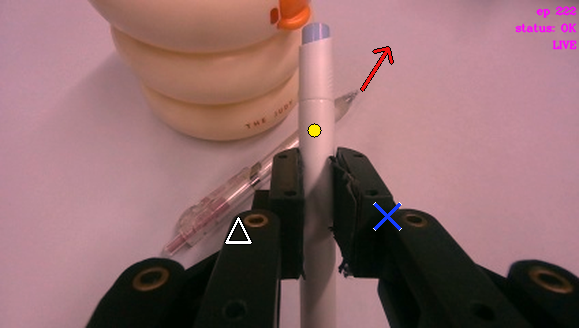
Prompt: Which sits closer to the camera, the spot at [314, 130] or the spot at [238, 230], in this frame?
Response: spot at [238, 230]

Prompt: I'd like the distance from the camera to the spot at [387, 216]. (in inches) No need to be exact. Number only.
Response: 3

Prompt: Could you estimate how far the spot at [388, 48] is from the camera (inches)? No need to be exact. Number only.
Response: 9

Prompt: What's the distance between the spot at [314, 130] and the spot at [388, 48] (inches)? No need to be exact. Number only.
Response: 7

